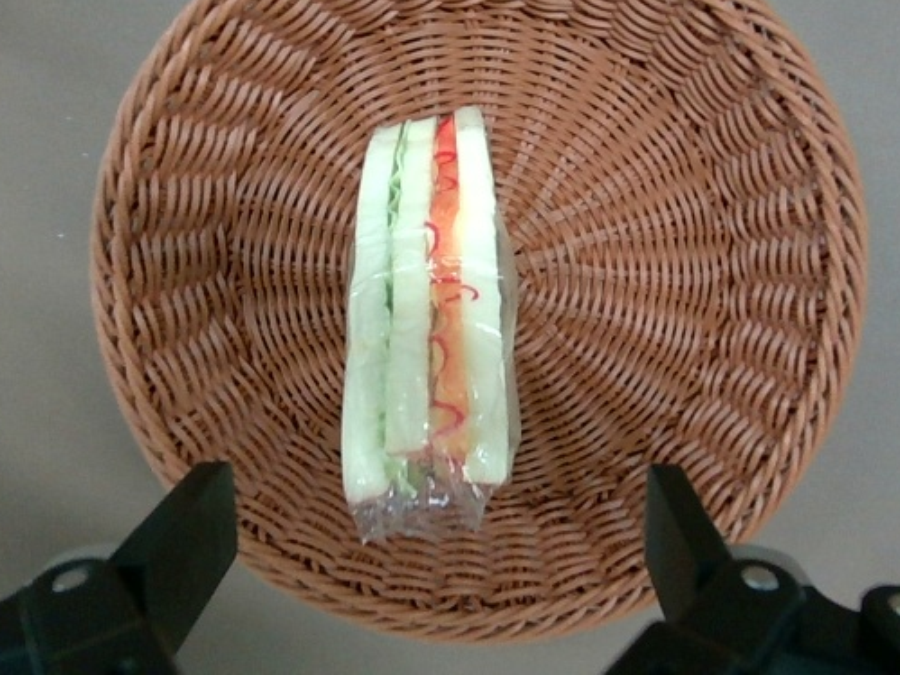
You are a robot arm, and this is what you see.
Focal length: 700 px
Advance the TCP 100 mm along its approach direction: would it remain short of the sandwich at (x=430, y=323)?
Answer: no
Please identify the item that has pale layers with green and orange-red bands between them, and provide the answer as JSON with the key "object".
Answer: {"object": "sandwich"}
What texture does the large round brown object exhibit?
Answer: It exhibits a woven wicker texture.
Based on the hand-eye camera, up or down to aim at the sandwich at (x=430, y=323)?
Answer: up
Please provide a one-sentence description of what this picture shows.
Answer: A sandwich in clear plastic wrapping lies in a round, brown wicker basket on a grey surface, with the two black jaws of a gripper visible at the lower corners.
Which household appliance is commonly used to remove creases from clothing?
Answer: An iron
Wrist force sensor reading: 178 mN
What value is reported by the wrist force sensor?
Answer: 178 mN
